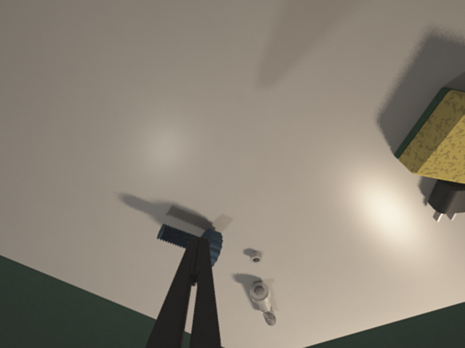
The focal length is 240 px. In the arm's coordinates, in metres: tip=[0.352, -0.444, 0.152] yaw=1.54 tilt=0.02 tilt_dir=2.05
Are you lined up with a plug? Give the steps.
Plug: at (447, 199)
Where the gripper would land: (211, 154)
Error right in the image ≈ 0.201 m
Error up in the image ≈ -0.036 m
Image right, in the arm's axes = (cos(yaw), sin(yaw)) = (cos(1.54), sin(1.54)) = (0.031, 1.000)
Image up, in the arm's axes = (-sin(yaw), cos(yaw)) = (-1.000, 0.031)
Move = error right × image right + error up × image up = 0.201 × (0.031, 1.000) + (-0.036) × (-1.000, 0.031) = (0.042, 0.200) m
Target = tip + move = (0.352, -0.444) + (0.042, 0.200) = (0.394, -0.244) m
Distance to move = √(0.042² + 0.200²) = 0.204 m
Lined up (within 0.02 m)? 0.204 ≥ 0.02, so no
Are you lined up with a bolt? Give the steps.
Bolt: at (184, 237)
Where the gripper would land: (211, 154)
Error right in the image ≈ -0.028 m
Error up in the image ≈ -0.081 m
Image right, in the arm's axes = (cos(yaw), sin(yaw)) = (cos(1.54), sin(1.54)) = (0.031, 1.000)
Image up, in the arm's axes = (-sin(yaw), cos(yaw)) = (-1.000, 0.031)
Move = error right × image right + error up × image up = -0.028 × (0.031, 1.000) + (-0.081) × (-1.000, 0.031) = (0.080, -0.031) m
Target = tip + move = (0.352, -0.444) + (0.080, -0.031) = (0.432, -0.475) m
Distance to move = √(0.080² + (-0.031)²) = 0.086 m
Lined up (within 0.02 m)? 0.086 ≥ 0.02, so no
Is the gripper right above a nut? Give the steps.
Nut: at (256, 257)
Where the gripper would land: (211, 154)
Error right in the image ≈ 0.044 m
Error up in the image ≈ -0.135 m
Image right, in the arm's axes = (cos(yaw), sin(yaw)) = (cos(1.54), sin(1.54)) = (0.031, 1.000)
Image up, in the arm's axes = (-sin(yaw), cos(yaw)) = (-1.000, 0.031)
Move = error right × image right + error up × image up = 0.044 × (0.031, 1.000) + (-0.135) × (-1.000, 0.031) = (0.136, 0.040) m
Target = tip + move = (0.352, -0.444) + (0.136, 0.040) = (0.488, -0.404) m
Distance to move = √(0.136² + 0.040²) = 0.142 m
Lined up (within 0.02 m)? 0.142 ≥ 0.02, so no
